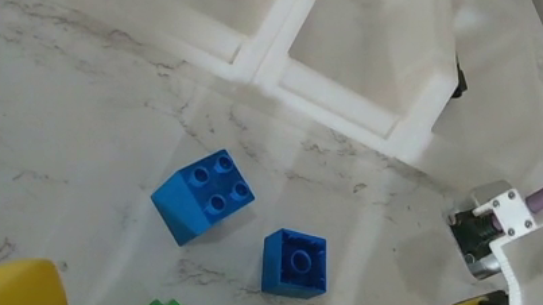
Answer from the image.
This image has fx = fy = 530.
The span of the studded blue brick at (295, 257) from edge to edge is 0.04 metres.
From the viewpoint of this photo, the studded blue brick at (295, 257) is 0.30 metres away.
